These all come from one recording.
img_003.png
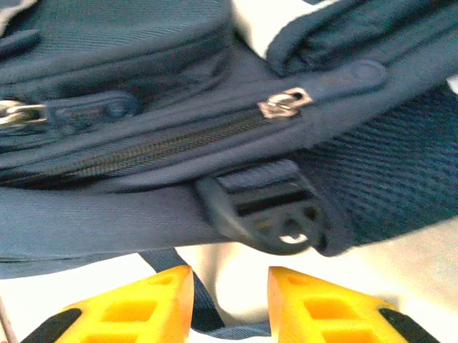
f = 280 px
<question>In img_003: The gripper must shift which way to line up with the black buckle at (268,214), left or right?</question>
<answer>right</answer>
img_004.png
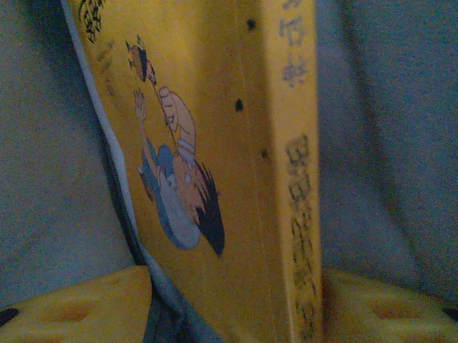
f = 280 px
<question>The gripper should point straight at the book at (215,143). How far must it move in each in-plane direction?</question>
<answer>left: 0.2 inches and up: 2.0 inches</answer>
